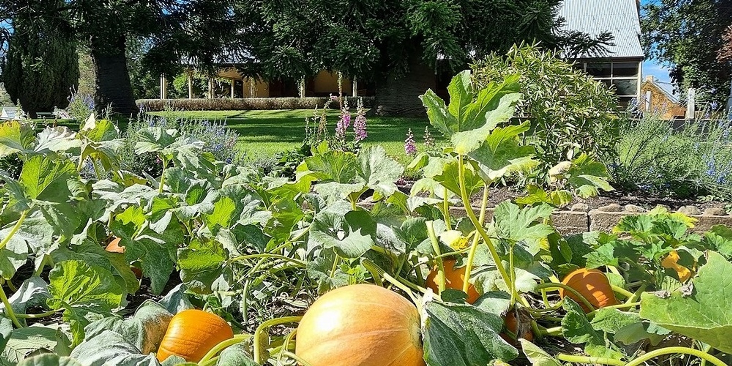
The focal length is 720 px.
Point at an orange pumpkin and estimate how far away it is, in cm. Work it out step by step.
Pixel: (589, 288)
Edge pixels: (563, 280), (617, 300)
Size in pixels = sqrt((617 - 563)**2 + (300 - 280)**2) = 58 px
Actual size ~ 22.0 cm
Distance = focal length * actual size / size in pixels = 720 * 22.0 / 58 = 273.1 cm
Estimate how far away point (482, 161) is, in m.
2.415
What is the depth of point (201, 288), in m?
2.672
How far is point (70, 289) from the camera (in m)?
2.484
